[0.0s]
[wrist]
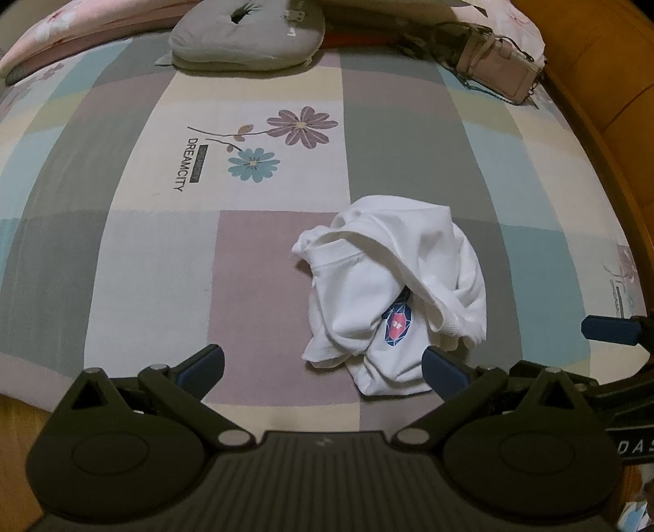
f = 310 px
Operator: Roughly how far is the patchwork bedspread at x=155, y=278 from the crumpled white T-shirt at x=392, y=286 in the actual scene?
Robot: 10.5 inches.
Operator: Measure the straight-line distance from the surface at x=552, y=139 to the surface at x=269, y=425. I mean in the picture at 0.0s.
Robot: 32.7 inches.
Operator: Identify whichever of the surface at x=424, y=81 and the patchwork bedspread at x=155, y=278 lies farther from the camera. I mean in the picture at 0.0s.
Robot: The surface at x=424, y=81.
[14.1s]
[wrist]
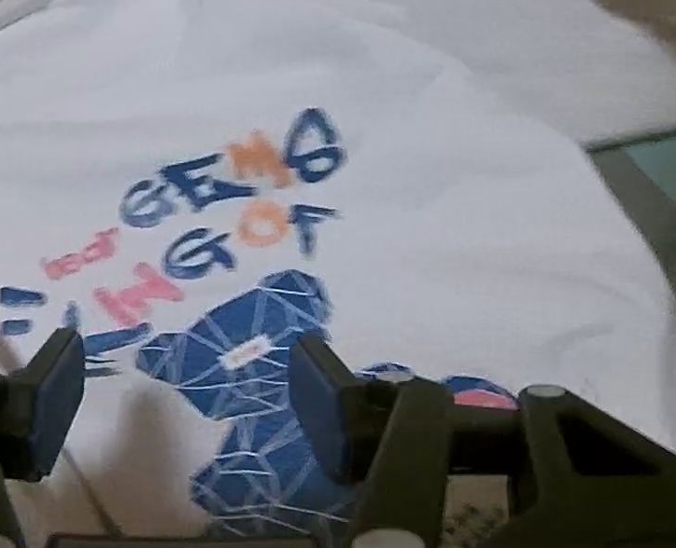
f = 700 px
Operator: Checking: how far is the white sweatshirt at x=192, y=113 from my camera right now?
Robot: 10.4 inches.
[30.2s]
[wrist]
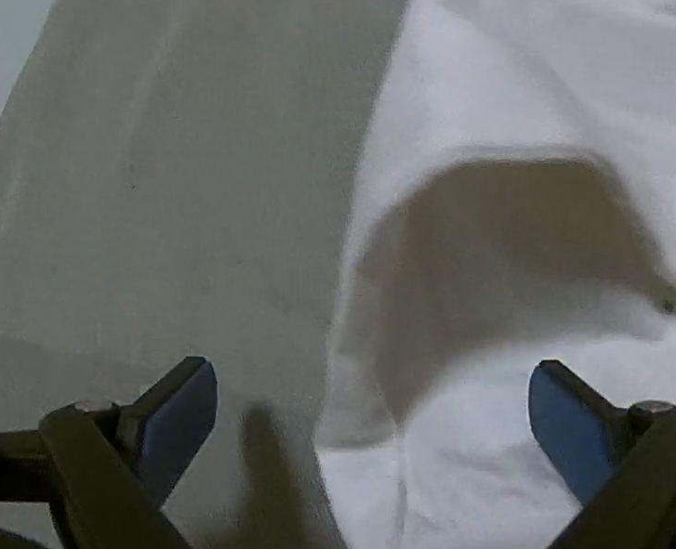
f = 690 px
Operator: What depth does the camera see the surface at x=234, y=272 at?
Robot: 8.0 inches.
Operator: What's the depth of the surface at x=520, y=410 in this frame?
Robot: 5.9 inches.
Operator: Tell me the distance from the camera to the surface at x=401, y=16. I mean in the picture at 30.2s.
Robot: 8.4 inches.
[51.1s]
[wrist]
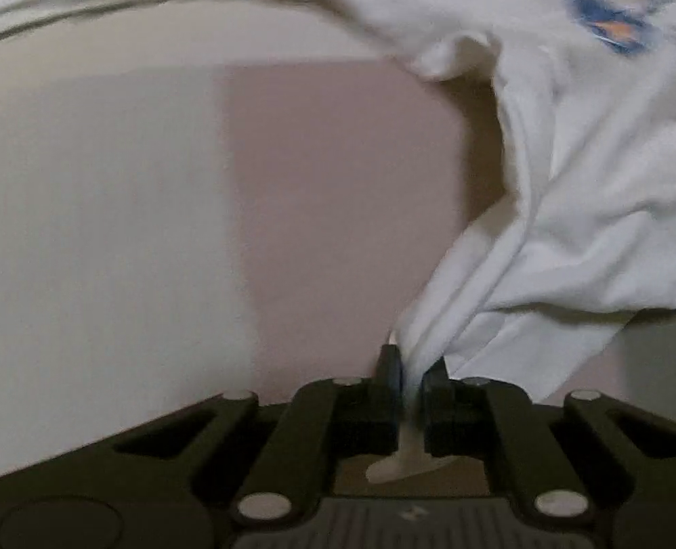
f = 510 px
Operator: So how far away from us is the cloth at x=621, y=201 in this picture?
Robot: 6.0 inches.
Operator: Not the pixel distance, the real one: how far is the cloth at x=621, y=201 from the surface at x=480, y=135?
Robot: 2.8 inches.
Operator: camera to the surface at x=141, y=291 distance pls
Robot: 6.8 inches.
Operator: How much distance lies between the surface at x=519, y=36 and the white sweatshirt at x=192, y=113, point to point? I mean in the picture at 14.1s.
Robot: 6.4 inches.
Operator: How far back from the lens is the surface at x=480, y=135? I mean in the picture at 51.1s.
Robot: 8.0 inches.
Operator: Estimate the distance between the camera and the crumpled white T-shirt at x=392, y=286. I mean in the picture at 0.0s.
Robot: 10.5 inches.
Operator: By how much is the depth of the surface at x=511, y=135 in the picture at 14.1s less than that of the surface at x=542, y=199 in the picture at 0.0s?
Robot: 6.2 inches.
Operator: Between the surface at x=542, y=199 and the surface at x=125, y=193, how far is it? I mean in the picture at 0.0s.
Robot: 27.5 inches.
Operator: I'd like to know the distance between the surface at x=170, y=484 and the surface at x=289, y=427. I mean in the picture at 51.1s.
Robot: 1.0 inches.
